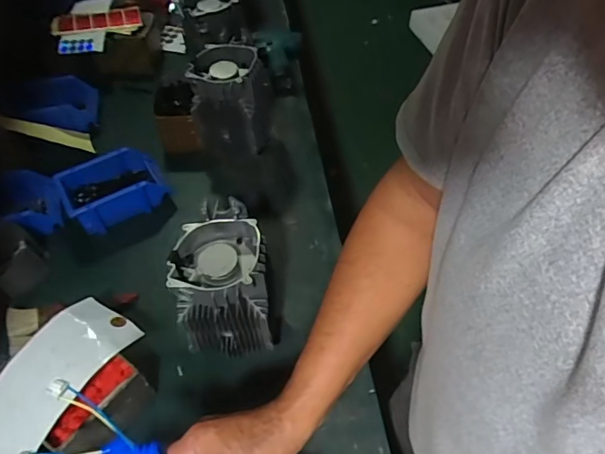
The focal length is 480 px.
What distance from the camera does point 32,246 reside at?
2.728 feet

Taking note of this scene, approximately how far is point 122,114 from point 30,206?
0.317 m

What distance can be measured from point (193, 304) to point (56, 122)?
673mm

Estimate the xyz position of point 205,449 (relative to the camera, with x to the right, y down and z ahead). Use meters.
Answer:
(-0.085, 0.196, 0.424)

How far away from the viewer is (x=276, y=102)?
1.115 meters

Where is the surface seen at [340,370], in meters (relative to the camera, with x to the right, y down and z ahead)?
(0.033, 0.126, 0.422)

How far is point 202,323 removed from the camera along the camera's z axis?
636 mm

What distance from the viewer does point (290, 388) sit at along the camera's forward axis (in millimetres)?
433

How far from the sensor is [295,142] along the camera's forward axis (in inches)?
41.30

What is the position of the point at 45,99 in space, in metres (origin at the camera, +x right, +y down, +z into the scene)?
(-0.551, -0.273, 1.033)

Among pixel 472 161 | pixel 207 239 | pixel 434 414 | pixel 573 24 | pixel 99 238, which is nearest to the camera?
pixel 573 24

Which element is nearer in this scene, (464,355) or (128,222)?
(464,355)

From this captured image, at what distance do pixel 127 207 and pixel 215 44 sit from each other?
1.145 ft

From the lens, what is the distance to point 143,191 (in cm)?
90.1

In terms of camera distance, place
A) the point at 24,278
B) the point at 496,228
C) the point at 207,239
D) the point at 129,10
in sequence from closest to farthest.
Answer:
1. the point at 496,228
2. the point at 207,239
3. the point at 24,278
4. the point at 129,10

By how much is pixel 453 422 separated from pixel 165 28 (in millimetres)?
1304

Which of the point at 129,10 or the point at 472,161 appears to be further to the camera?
the point at 129,10

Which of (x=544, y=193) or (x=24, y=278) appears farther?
(x=24, y=278)

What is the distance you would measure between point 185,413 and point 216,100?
53.4 centimetres

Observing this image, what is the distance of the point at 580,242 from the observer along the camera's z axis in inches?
7.58

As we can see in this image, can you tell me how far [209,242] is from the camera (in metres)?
0.673

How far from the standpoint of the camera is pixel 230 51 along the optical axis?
91.6cm

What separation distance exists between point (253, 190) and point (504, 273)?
765 mm
